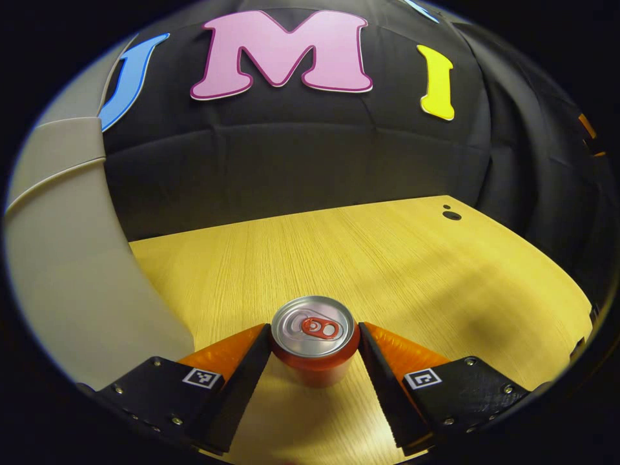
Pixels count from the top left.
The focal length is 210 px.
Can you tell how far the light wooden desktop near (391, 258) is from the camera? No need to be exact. Approximately 0.35 meters
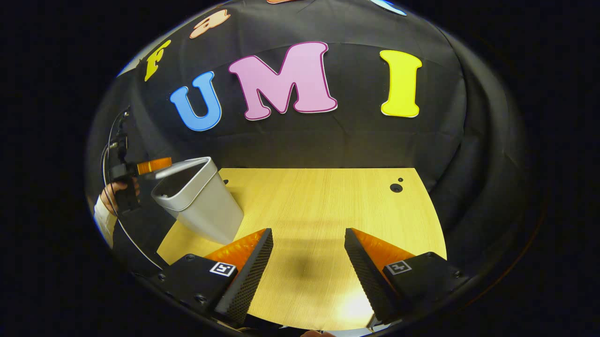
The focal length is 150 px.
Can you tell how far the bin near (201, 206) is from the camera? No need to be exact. Approximately 0.35 meters
